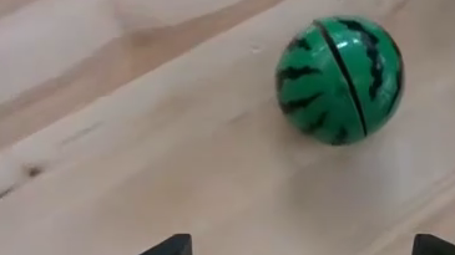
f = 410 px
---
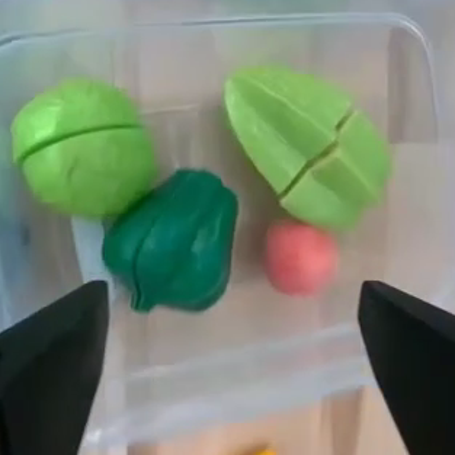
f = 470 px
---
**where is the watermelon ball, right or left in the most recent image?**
right

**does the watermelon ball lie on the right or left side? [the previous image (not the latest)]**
right

